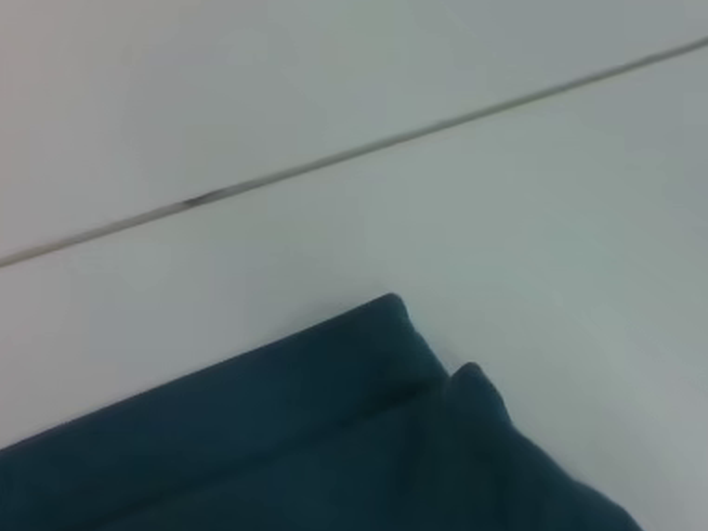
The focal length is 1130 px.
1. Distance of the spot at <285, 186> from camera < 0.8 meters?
yep
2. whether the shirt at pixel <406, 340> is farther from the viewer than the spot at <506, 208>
nope
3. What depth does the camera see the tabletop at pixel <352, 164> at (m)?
0.419 meters
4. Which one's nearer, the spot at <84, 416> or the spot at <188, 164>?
the spot at <84, 416>
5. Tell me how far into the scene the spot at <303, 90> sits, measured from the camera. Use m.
0.435 meters
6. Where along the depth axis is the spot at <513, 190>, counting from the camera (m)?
0.437 meters
